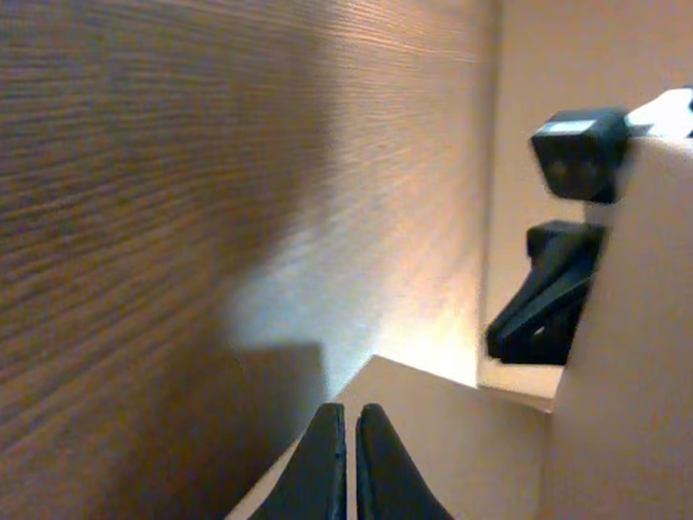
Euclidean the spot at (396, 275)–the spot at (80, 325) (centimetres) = 26.4
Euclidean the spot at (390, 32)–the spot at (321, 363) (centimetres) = 21.5
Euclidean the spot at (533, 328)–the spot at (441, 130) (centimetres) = 29.3
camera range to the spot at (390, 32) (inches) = 12.0
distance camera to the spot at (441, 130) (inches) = 17.9
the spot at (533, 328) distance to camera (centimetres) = 20.6
